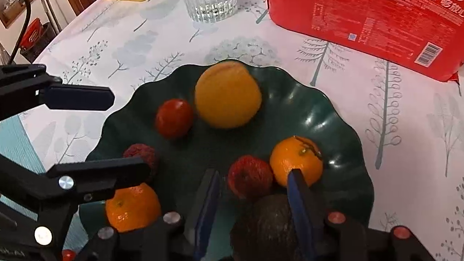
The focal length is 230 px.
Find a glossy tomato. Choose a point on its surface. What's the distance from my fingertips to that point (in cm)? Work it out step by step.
Where the fingertips would meet: at (254, 178), depth ≈ 12.9 cm
Glossy tomato: at (175, 116), depth ≈ 18.3 cm
Forward = object depth - fingertip depth = 18.3 - 12.9 = 5.4 cm
Right of the fingertips ≈ -6.7 cm
Down from the fingertips ≈ -3.6 cm
Total distance = √(forward² + right² + down²) = √(5.4² + (-6.7)² + (-3.6)²) = 9.3 cm
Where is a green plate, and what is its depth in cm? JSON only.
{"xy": [293, 109], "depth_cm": 19.4}
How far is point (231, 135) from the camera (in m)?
0.195
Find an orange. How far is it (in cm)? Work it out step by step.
Position in the image: (293, 152)
Opposite edges: (269, 162), (321, 160)
Size in the image = √((321 - 269)² + (162 - 160)²) = 52 px
True size ≈ 3.8 cm
Distance from the camera = focal length × true size / size in the image = 230 × 3.8 / 52 = 16.8 cm
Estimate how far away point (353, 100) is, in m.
0.218
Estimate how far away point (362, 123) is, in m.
0.203
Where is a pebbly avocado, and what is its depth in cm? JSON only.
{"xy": [263, 237], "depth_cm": 11.0}
